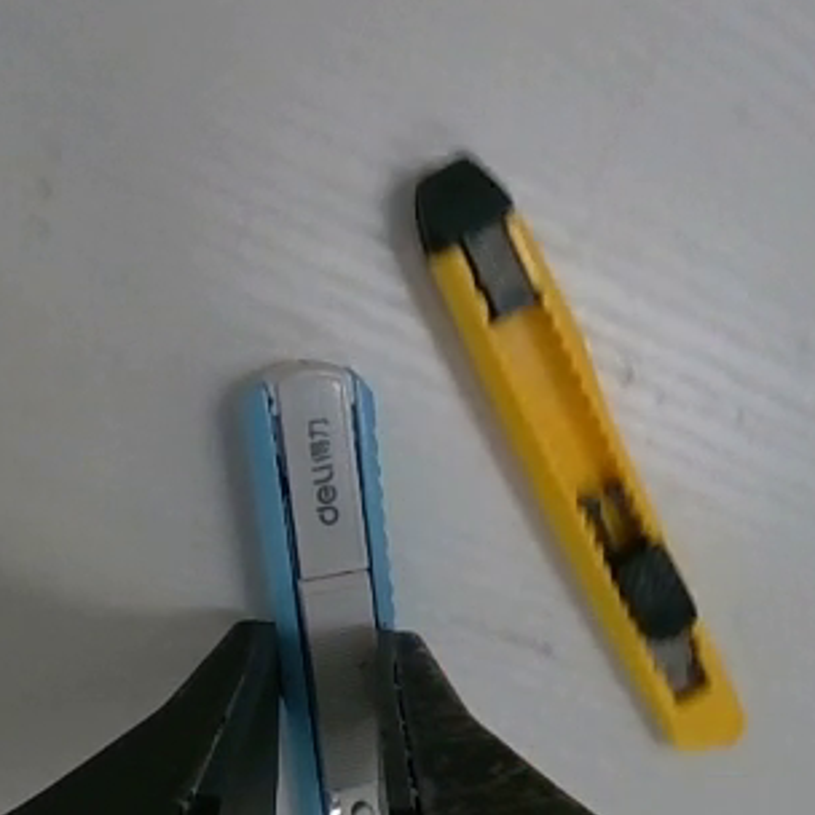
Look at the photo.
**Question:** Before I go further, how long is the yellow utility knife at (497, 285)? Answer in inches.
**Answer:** 3.9 inches

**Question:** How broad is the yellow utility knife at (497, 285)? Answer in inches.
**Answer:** 0.5 inches

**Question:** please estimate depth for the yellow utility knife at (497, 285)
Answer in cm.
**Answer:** 14.4 centimetres

